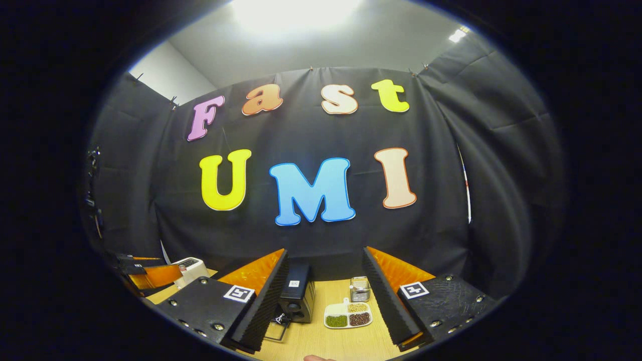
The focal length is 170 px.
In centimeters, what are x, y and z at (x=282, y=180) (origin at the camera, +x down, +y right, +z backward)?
(-1.7, -16.3, -64.3)

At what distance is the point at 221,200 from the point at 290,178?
0.355m

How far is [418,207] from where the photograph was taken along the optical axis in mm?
637

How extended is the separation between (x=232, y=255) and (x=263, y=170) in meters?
0.507

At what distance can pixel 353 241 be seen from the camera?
634 millimetres

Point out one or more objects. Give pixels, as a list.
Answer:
- small mesh basket (359,289)

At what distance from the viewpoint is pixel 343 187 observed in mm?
641

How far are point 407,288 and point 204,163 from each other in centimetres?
89.8

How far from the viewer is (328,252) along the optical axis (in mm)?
633

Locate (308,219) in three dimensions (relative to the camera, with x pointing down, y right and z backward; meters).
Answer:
(0.162, -0.055, -0.632)

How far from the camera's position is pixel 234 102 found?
26.69 inches

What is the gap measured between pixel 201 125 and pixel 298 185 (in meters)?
0.715

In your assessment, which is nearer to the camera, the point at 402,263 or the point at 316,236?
the point at 402,263

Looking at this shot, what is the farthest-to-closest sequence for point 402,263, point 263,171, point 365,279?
point 263,171, point 365,279, point 402,263

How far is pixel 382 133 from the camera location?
2.162 feet

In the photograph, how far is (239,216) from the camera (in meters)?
0.638

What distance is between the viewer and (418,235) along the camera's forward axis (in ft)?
2.082

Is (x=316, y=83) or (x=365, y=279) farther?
(x=316, y=83)
